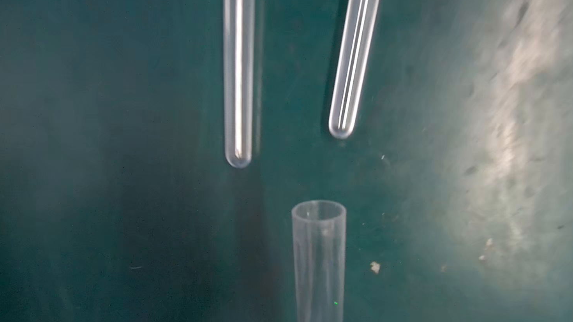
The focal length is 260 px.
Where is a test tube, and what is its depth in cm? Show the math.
Location: (238, 147)
Endpoints: (223, 51), (253, 52)
Size in pixels = sqrt((253 - 223)^2 + (52 - 51)^2) = 30 px
Actual size ≈ 1.7 cm
Distance = focal length * actual size / size in pixels = 260 * 1.7 / 30 = 14.7 cm
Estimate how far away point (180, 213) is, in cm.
17.3
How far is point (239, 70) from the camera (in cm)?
15.0
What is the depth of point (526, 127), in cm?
13.4
